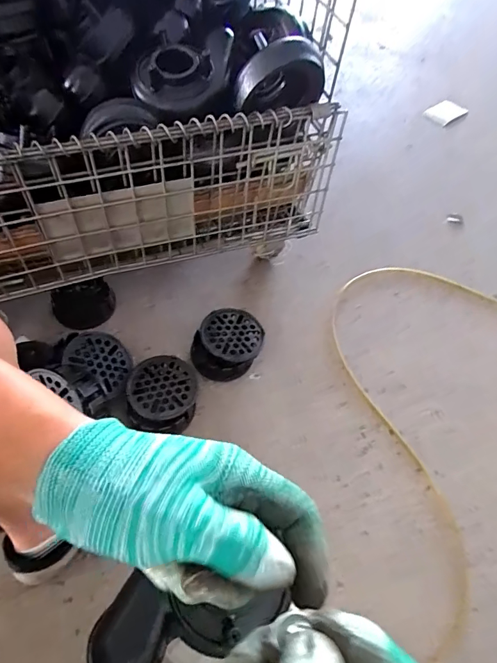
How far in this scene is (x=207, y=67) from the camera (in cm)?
63.3

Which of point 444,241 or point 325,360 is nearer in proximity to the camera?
point 325,360

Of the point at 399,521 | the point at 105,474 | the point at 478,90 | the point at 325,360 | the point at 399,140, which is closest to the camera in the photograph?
the point at 105,474

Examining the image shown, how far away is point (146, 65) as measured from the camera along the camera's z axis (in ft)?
1.996

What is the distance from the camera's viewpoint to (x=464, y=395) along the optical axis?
2.817ft

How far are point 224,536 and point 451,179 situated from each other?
4.278 feet

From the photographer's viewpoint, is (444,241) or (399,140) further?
(399,140)

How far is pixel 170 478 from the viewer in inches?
7.21

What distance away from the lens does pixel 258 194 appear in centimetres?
73.7

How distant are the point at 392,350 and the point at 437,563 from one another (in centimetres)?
41.0

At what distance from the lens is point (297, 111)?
64.1 centimetres

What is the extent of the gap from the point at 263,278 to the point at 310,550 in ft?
2.617

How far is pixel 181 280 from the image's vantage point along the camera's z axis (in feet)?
2.981

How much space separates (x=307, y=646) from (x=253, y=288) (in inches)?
32.44

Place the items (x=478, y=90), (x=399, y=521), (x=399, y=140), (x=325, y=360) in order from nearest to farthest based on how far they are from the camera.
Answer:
(x=399, y=521) → (x=325, y=360) → (x=399, y=140) → (x=478, y=90)

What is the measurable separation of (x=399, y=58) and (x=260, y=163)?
1281 millimetres

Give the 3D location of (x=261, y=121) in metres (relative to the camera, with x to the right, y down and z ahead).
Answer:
(0.019, -0.318, 0.619)

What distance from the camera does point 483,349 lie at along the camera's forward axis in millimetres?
920

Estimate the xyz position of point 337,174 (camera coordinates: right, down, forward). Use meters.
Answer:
(0.222, -0.395, 1.035)

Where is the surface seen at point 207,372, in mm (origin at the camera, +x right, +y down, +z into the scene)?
(-85, 85, 814)

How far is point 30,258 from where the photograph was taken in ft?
2.195

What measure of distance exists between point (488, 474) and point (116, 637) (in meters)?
0.709
